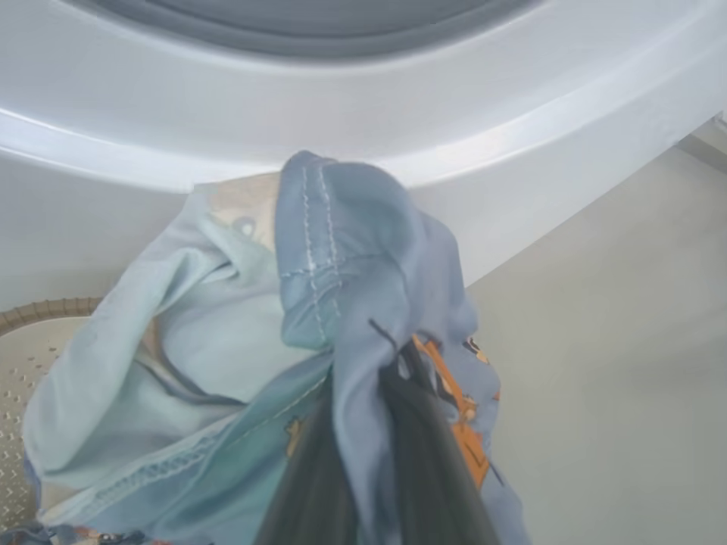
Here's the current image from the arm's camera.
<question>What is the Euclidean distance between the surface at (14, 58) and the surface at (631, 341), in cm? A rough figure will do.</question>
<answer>My estimate is 93 cm.</answer>
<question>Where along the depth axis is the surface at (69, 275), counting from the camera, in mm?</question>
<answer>About 254 mm from the camera.</answer>
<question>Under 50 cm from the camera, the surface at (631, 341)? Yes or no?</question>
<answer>no</answer>
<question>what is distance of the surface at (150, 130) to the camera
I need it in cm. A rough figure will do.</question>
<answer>19 cm from the camera.</answer>
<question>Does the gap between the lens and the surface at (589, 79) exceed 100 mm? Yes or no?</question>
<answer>yes</answer>
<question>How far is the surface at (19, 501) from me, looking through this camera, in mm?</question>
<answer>Looks like 260 mm.</answer>
